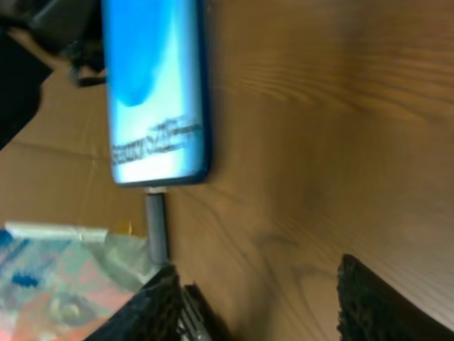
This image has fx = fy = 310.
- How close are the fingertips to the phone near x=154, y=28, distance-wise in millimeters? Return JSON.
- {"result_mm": 86}
